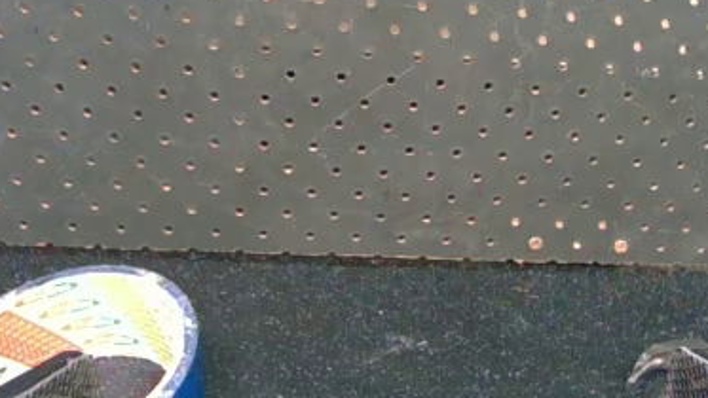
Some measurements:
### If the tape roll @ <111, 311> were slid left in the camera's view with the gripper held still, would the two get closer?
No.

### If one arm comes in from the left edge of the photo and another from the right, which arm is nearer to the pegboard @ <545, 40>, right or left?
Right.

